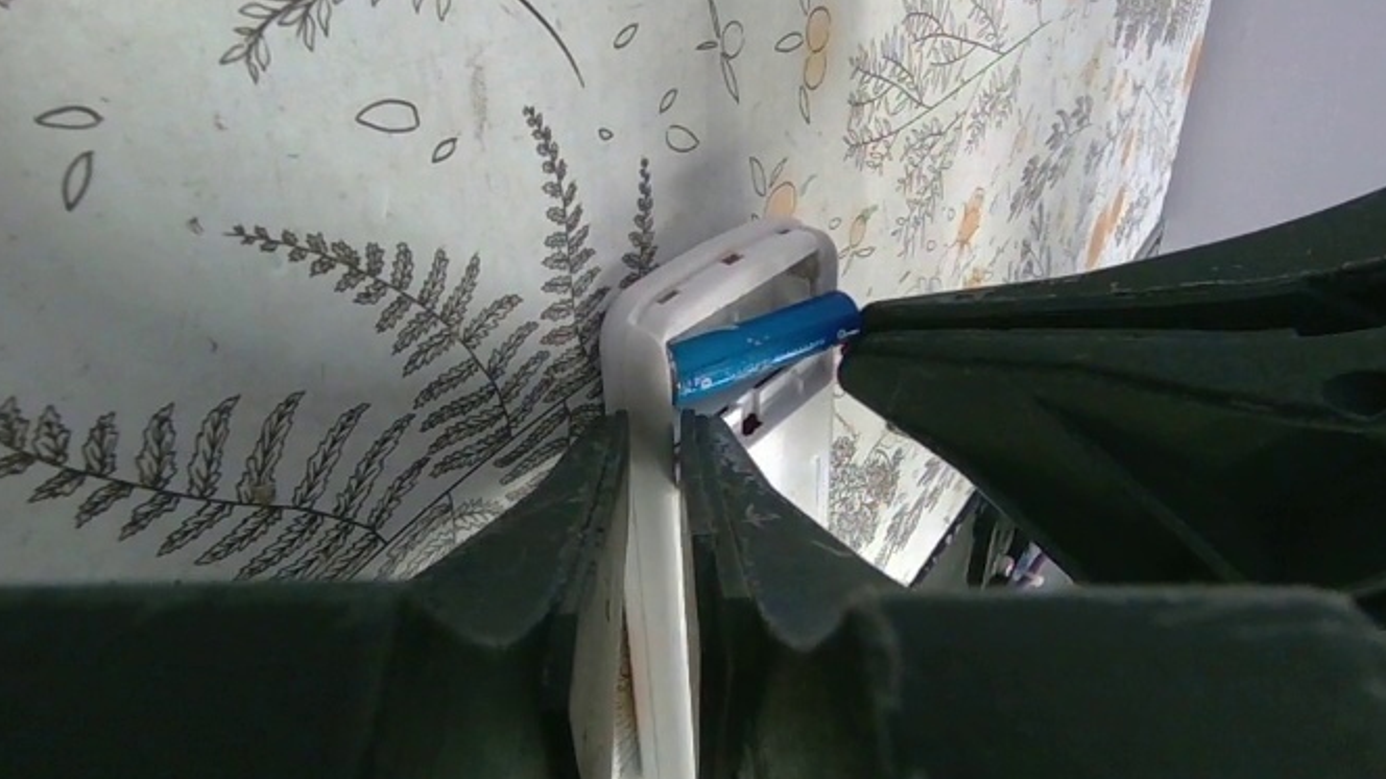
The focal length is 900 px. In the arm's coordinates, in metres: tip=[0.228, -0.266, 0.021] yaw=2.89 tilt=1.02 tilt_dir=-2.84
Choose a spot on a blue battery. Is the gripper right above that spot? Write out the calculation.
Blue battery: pixel (729, 356)
Spot straight below the gripper: (663, 435)
Offset right in the picture ≈ 0.014 m
Offset up in the picture ≈ 0.011 m
Picture right, in the arm's axes = (cos(yaw), sin(yaw)) = (cos(2.89), sin(2.89)) = (-0.969, 0.249)
Picture up, in the arm's axes = (-sin(yaw), cos(yaw)) = (-0.249, -0.969)
Move = offset right * picture right + offset up * picture up = 0.014 * (-0.969, 0.249) + 0.011 * (-0.249, -0.969) = (-0.016, -0.007) m
Goal = tip + move = (0.228, -0.266) + (-0.016, -0.007) = (0.212, -0.273) m
Length of the move = sqrt((-0.016)^2 + (-0.007)^2) = 0.017 m
Lined up (within 0.02 m)? 0.017 < 0.02, so yes
